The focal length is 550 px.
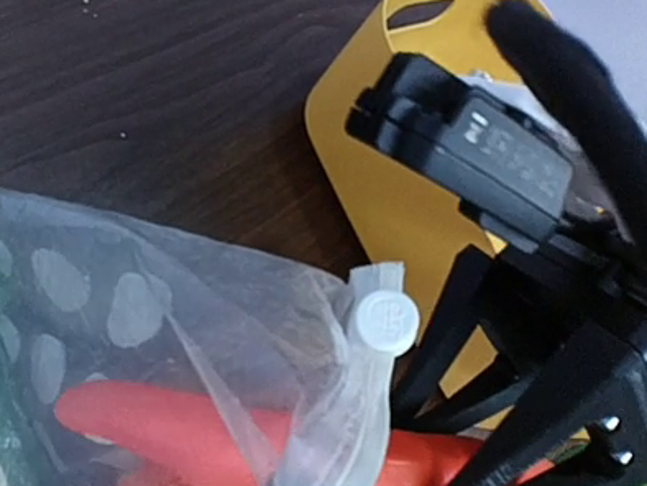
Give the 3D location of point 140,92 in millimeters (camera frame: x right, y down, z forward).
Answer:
(-112, -92, 318)

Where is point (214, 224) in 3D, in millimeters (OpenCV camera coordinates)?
(-65, -11, 323)

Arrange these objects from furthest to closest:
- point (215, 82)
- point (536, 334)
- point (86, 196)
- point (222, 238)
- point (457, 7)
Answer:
point (457, 7)
point (215, 82)
point (222, 238)
point (86, 196)
point (536, 334)

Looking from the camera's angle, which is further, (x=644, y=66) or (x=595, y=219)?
(x=644, y=66)

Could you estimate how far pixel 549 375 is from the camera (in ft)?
0.45

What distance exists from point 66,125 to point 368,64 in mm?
174

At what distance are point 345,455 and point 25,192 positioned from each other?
246mm

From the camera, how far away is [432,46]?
0.43m

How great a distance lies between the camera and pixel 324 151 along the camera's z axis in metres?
0.35

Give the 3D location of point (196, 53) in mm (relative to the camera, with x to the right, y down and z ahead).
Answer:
(-84, -126, 346)

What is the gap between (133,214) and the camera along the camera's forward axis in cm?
29.8

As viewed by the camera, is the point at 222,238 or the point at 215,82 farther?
the point at 215,82

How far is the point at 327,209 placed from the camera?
0.37 metres

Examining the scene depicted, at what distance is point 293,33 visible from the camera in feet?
1.29

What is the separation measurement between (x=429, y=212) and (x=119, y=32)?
0.22 meters

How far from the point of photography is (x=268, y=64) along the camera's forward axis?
374 mm

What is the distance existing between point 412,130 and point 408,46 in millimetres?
335

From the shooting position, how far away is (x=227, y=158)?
33.9 cm

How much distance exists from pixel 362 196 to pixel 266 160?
67 millimetres

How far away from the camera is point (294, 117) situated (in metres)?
0.37

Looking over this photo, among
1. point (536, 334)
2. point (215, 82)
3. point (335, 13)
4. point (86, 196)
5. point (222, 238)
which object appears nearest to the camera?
point (536, 334)

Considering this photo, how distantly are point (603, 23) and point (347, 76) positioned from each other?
0.45 metres

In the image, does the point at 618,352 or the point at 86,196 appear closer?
the point at 618,352
